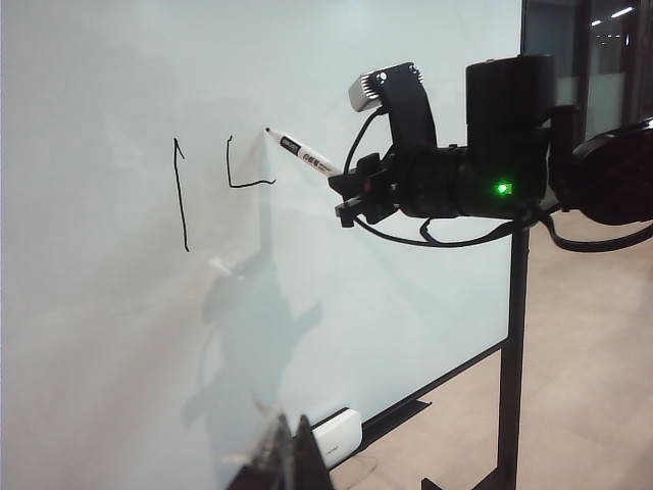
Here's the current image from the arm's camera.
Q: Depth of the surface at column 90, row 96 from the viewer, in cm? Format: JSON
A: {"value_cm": 41.8}
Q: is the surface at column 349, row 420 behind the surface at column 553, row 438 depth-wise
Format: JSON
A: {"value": false}
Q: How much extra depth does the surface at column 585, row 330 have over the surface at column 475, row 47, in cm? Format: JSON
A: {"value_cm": 157.8}
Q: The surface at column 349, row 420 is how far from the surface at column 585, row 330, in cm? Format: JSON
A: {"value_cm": 202.6}
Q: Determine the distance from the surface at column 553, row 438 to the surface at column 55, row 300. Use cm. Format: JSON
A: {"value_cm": 167.3}
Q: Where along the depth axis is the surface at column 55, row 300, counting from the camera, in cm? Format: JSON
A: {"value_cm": 43.4}
